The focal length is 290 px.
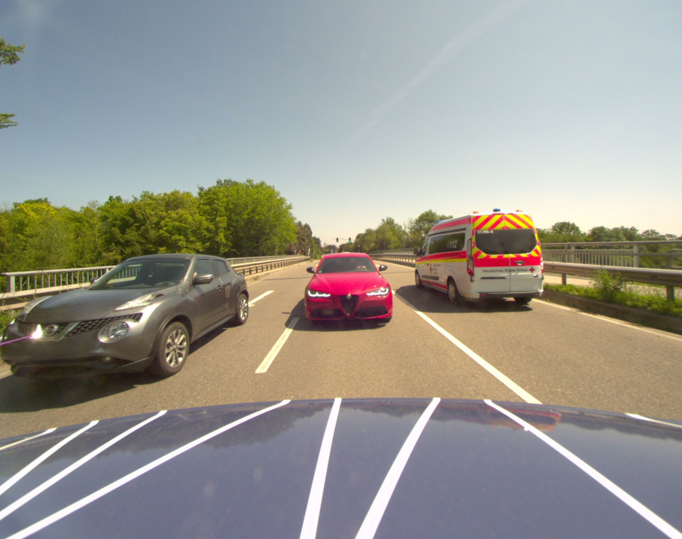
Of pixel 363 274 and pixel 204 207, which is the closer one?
pixel 363 274

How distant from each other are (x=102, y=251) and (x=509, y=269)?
4840 cm

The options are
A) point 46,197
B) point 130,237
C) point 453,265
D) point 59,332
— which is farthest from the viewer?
point 46,197

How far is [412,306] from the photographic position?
8.33 m

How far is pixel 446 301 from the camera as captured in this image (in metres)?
8.78

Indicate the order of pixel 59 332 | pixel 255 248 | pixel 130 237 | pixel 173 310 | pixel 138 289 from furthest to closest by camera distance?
1. pixel 255 248
2. pixel 130 237
3. pixel 138 289
4. pixel 173 310
5. pixel 59 332

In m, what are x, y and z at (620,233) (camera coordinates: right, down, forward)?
(68.66, -8.99, 71.90)

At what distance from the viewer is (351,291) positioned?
5.85 metres

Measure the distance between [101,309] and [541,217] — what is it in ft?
23.8

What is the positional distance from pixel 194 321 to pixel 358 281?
10.7 ft

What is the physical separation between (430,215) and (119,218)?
51353 millimetres

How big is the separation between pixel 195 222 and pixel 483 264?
132 feet

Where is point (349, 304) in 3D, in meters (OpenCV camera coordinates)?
(0.15, 0.61, 5.24)

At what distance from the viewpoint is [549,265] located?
5.41 metres

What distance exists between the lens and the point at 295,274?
21.1m

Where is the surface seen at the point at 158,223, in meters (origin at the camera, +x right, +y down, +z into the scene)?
(-25.36, -6.37, 39.86)

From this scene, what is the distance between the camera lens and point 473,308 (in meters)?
6.32

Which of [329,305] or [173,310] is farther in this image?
[329,305]

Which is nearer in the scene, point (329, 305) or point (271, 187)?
point (329, 305)

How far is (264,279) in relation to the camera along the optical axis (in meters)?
17.5

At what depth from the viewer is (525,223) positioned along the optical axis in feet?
18.1

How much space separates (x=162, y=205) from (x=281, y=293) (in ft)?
128

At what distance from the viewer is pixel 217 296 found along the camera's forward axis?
5.16 metres
